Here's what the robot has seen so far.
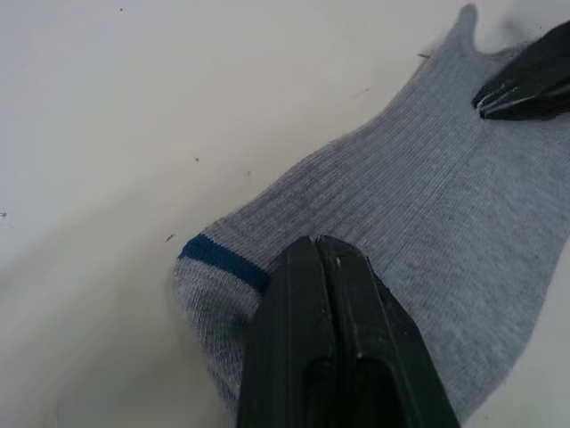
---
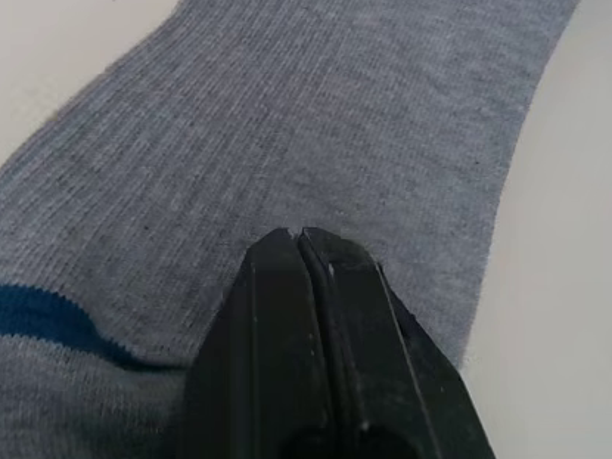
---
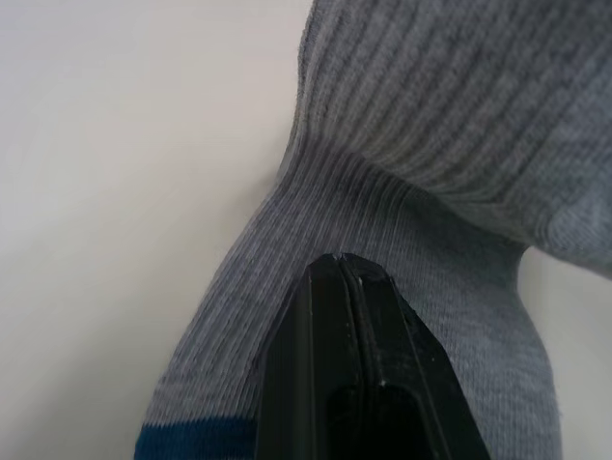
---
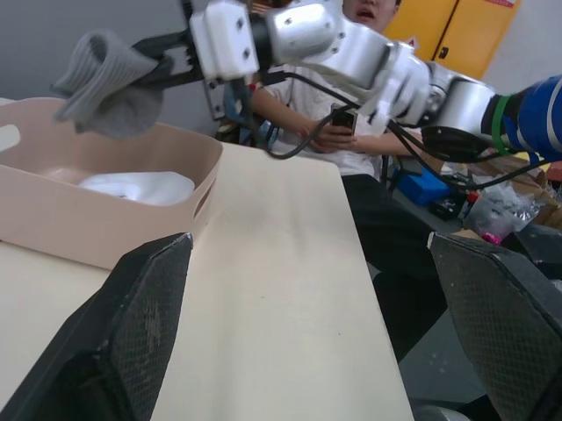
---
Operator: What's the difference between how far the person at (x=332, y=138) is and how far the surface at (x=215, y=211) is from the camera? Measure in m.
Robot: 0.464m
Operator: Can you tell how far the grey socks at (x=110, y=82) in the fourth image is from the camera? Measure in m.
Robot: 0.244m
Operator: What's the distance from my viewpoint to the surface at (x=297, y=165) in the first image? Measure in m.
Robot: 0.107m
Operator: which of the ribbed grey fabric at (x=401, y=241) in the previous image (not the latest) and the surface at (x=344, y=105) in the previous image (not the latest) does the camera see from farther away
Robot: The ribbed grey fabric at (x=401, y=241) in the previous image (not the latest)
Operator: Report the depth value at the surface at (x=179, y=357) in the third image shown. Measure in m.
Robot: 0.081m
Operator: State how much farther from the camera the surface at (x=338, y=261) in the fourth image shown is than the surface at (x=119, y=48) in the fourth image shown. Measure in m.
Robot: 0.181m
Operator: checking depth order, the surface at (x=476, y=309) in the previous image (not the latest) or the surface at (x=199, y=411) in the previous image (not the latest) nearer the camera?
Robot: The surface at (x=199, y=411) in the previous image (not the latest)
